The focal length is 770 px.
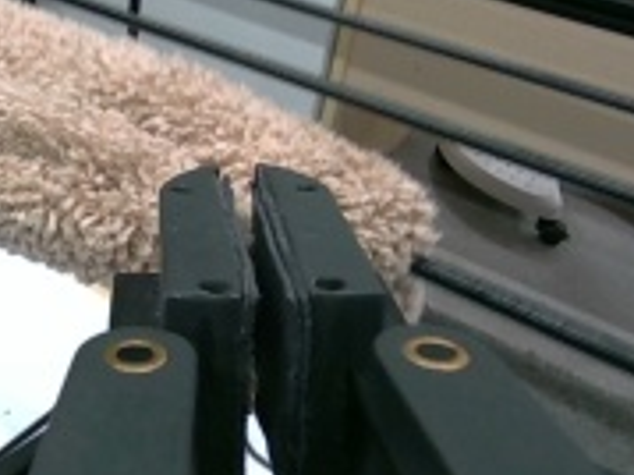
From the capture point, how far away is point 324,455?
0.083 meters

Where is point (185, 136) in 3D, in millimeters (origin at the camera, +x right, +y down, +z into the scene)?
(-19, -14, 107)

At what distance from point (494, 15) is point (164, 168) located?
135.5 centimetres

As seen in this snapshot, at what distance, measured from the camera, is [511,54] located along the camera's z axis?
4.534ft

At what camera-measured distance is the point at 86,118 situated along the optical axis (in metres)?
0.113

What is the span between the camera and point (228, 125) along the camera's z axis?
10.9cm

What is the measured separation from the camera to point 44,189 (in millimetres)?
107

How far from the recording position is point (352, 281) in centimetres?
7.9

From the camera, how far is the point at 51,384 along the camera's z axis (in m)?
0.430

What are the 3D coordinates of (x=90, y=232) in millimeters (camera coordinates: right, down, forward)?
(-31, -1, 101)

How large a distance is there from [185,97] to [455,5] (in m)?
1.357

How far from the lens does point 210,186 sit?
9.7 centimetres

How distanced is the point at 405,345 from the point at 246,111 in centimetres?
5.3

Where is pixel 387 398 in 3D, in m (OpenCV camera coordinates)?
(0.006, 0.014, 0.069)

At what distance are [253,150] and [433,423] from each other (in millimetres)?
55

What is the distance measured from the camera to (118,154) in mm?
104
